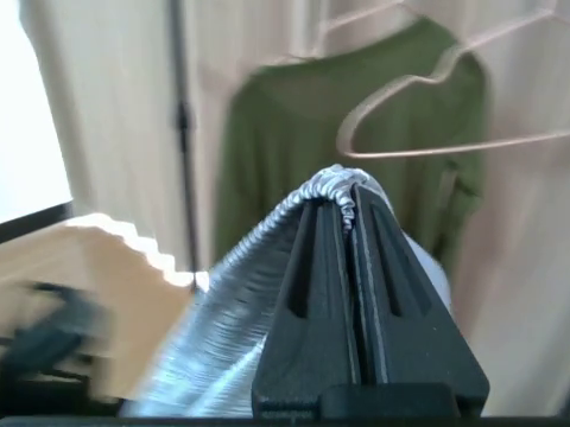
Could you work out the distance between the spot at pixel (467, 94) and the spot at pixel (11, 212)? Report lengths in cm.
Answer: approx 178.7 cm
What depth does the camera see the spot at pixel (315, 84) at? Report lengths in cm.
Answer: Close to 50.9 cm.
farther from camera: the spot at pixel (11, 206) or the spot at pixel (467, 94)?
Answer: The spot at pixel (11, 206), by depth.
Length of the straight line joining the spot at pixel (544, 373) and the spot at pixel (561, 284)? Report lengths in cm.
Answer: About 22.4 cm, straight-line.
dist the spot at pixel (555, 72) to the spot at pixel (11, 206)? Report lengths in cm.
Answer: I'd say 188.1 cm.
Depth ordering question: the spot at pixel (544, 373) in front of the spot at pixel (555, 72) relative to the camera? Yes or no?
Answer: No
Depth comparison between the spot at pixel (561, 284) and the spot at pixel (11, 212): which is farther?
Answer: The spot at pixel (11, 212).
